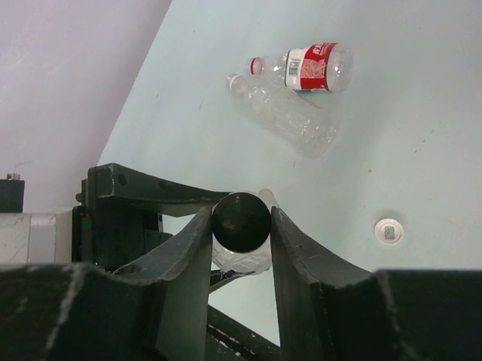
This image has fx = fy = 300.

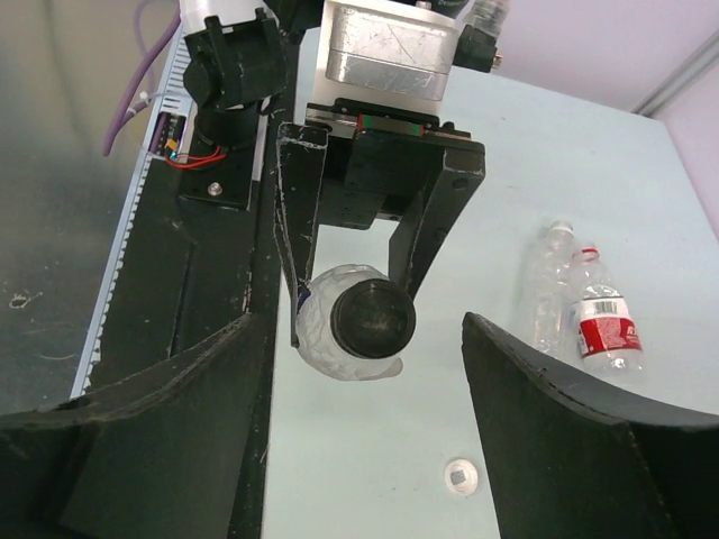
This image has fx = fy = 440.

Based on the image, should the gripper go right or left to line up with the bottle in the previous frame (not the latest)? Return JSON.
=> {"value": "right"}
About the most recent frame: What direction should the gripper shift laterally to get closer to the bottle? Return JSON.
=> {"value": "right"}
